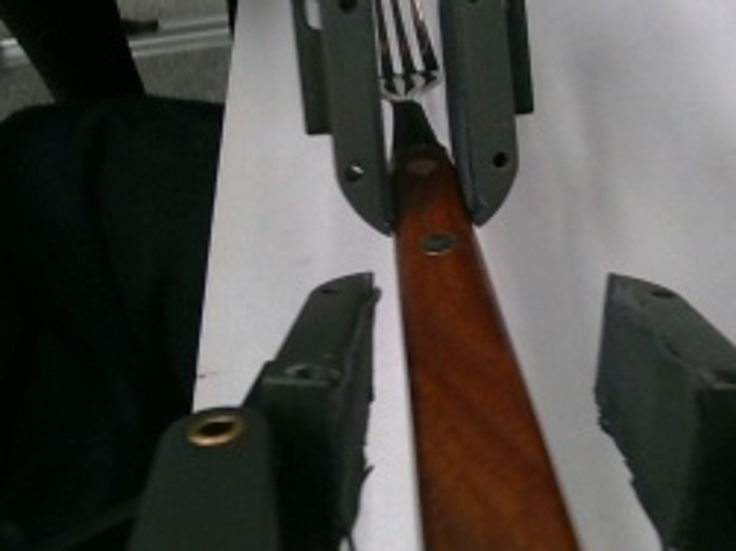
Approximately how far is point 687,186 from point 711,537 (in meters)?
0.15

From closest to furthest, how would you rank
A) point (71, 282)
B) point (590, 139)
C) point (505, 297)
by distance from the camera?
1. point (505, 297)
2. point (590, 139)
3. point (71, 282)

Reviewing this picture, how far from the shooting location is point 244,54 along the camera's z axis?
0.25 m

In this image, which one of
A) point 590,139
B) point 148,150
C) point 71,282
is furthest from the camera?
point 148,150

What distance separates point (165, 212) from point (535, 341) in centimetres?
18.9

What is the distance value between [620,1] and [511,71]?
0.16 metres

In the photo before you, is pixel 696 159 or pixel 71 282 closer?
pixel 696 159

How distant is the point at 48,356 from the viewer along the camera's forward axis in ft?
0.88

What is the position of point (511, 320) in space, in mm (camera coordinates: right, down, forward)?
(41, 13, 176)

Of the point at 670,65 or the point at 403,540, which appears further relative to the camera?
the point at 670,65

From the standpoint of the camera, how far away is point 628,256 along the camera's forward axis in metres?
0.18

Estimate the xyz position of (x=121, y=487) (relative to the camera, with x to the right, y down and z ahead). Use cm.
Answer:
(-9.2, 8.0, 24.6)

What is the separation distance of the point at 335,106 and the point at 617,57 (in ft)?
0.51

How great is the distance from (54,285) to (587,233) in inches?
8.55

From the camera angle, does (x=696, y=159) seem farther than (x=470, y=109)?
Yes

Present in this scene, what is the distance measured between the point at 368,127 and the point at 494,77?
0.91 inches

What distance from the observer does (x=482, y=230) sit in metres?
0.19

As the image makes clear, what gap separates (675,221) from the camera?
18.3 cm

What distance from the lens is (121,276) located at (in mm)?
286

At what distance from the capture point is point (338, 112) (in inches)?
4.14

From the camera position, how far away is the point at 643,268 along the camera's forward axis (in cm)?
17.8

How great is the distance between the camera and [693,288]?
0.565ft

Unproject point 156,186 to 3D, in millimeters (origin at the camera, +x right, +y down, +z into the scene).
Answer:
(-96, -41, 302)
